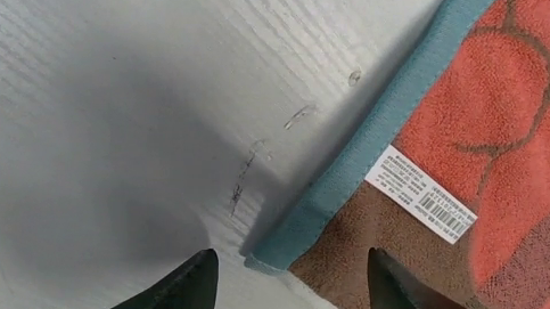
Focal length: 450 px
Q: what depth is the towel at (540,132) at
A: 18.5 cm
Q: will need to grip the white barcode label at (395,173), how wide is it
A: 1.6 cm
